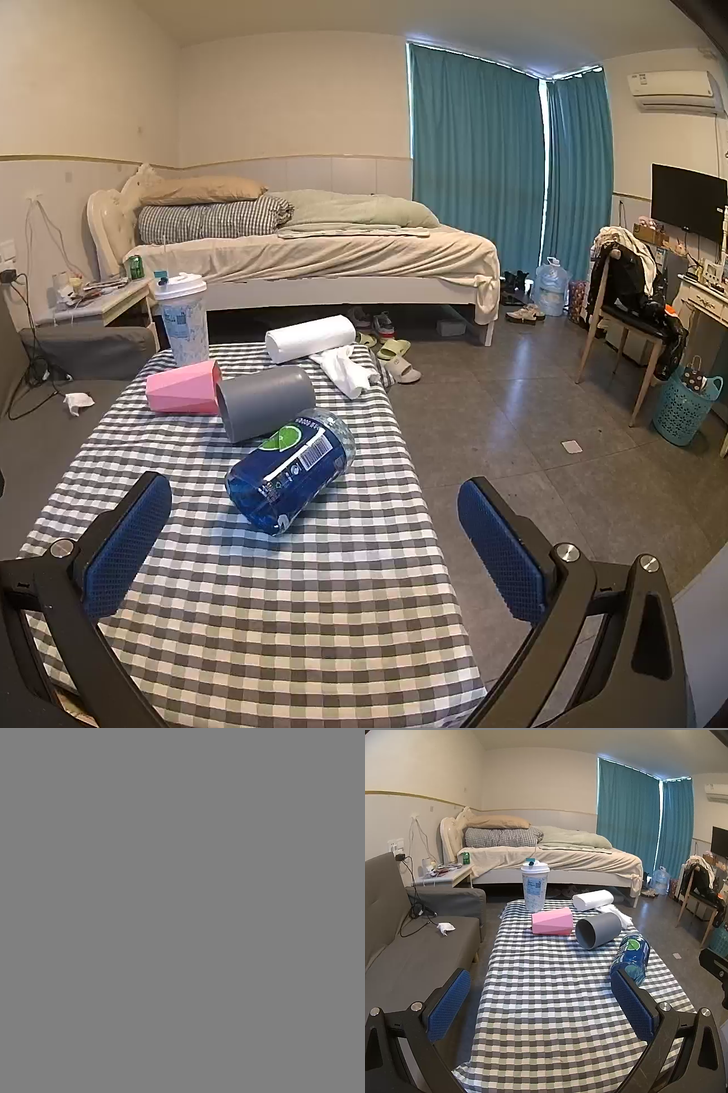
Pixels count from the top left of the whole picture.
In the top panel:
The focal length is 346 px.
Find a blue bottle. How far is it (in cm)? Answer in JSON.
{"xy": [291, 470], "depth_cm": 26.2}
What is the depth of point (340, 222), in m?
1.93
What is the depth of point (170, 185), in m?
1.69
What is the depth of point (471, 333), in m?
1.95
